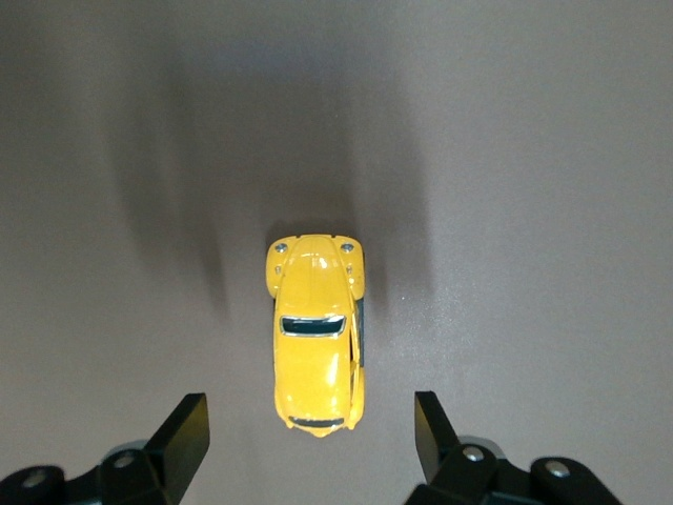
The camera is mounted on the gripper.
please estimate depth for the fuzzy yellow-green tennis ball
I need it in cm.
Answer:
There isn't a fuzzy yellow-green tennis ball in this view.
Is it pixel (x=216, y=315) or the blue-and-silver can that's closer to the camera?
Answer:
The camera can't see the blue-and-silver can from here.
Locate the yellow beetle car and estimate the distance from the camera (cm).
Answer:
(x=314, y=335), 16.4 cm
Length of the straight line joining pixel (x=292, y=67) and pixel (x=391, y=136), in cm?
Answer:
5.4 cm
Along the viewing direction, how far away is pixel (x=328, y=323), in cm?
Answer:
16.3 cm
